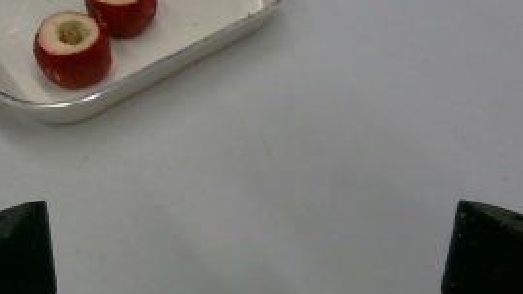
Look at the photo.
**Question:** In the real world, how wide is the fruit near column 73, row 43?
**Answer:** 2.9 centimeters, roughly.

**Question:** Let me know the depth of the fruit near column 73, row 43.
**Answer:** Around 17.5 centimeters.

